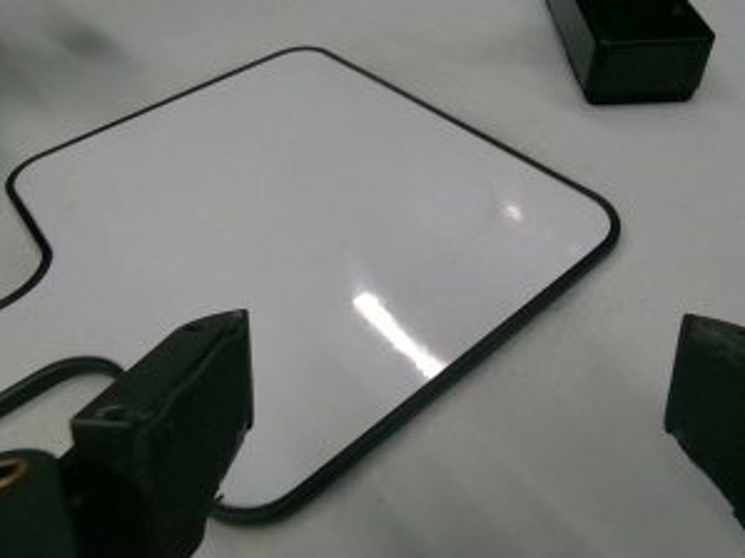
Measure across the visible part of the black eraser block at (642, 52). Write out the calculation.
Physical span: about 6.0 cm
Edges: (566, 52), (708, 52)
Apparent span = 708 - 566 = 142 px
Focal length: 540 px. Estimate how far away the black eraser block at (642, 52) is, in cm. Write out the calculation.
Distance = focal length * physical span / apparent span = 540 * 6.0 / 142 = 22.8 cm
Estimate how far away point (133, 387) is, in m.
0.07
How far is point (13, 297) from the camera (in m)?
0.18
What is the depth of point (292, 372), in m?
0.15
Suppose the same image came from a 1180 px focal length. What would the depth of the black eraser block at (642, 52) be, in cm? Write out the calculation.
Distance = focal length * physical span / apparent span = 1180 * 6.0 / 142 = 49.9 cm
